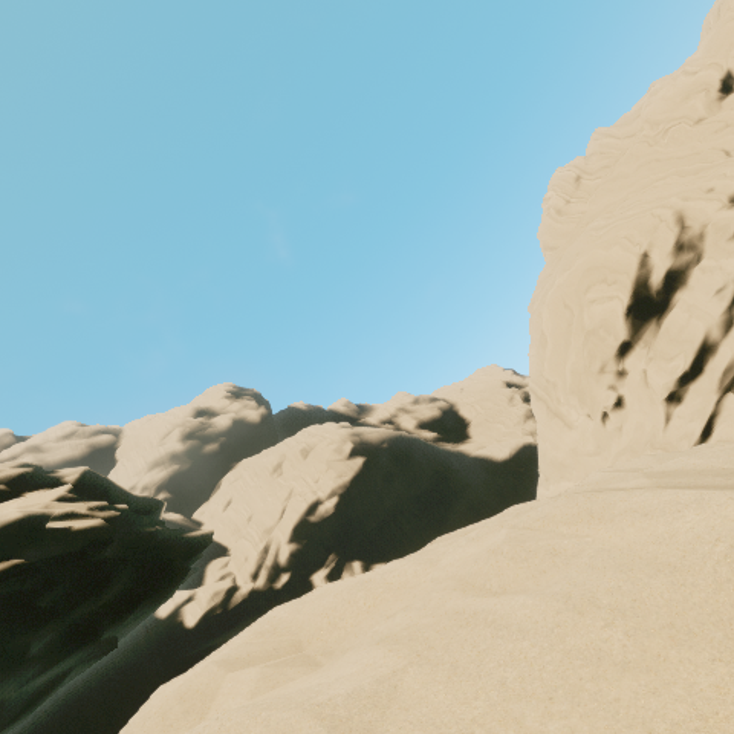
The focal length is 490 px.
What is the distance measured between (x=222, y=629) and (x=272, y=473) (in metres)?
20.3

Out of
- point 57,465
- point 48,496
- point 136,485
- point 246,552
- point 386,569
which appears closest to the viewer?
point 386,569

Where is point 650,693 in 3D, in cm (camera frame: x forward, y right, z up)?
(125, 73, -83)

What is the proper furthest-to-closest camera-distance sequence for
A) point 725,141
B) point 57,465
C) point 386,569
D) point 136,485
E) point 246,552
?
point 57,465 > point 136,485 > point 246,552 > point 725,141 > point 386,569

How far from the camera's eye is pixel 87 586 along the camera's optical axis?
10922 millimetres

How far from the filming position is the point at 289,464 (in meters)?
67.2

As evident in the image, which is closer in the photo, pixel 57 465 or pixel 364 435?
pixel 364 435

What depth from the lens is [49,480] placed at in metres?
16.4

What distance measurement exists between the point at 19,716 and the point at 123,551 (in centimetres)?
341

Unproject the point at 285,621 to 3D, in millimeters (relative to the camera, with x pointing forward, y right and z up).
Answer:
(3307, -518, -1644)

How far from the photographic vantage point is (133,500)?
59.2ft

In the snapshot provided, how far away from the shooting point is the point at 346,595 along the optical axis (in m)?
3.06

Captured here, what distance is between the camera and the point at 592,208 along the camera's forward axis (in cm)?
4145

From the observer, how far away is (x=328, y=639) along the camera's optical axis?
280cm

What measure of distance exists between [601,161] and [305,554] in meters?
52.2

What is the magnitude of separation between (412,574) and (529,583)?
117cm

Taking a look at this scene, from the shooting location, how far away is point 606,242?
107 ft

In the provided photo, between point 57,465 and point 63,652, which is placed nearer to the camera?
point 63,652

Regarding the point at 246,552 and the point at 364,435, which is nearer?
the point at 246,552

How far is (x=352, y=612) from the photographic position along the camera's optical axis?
2909 mm

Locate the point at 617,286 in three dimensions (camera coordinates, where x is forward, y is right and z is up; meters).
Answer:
(30.71, 16.32, 5.28)

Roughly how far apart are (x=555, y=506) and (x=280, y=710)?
1.43 metres

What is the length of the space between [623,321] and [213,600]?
47896 millimetres
